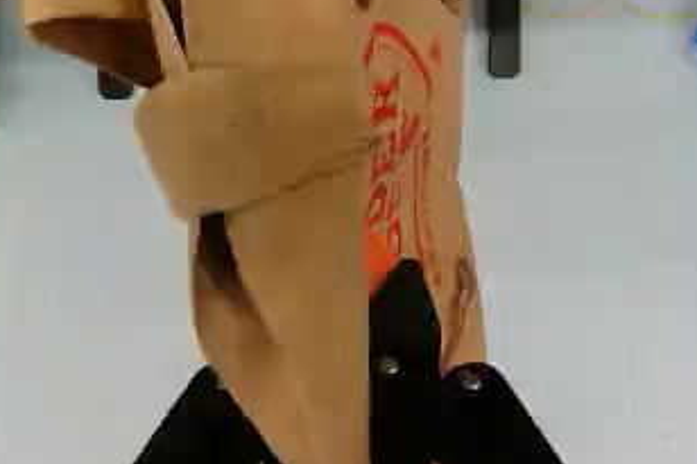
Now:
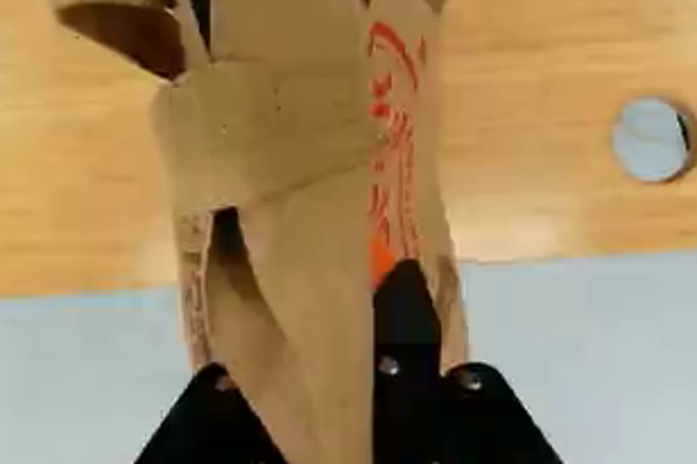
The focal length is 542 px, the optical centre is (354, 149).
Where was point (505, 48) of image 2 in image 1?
out of view
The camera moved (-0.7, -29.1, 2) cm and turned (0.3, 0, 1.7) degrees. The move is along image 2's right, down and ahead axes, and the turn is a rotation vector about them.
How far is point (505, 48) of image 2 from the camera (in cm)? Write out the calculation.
Same point in image 1: out of view, so can't triangulate
Estimated depth ≈ 50.9 cm
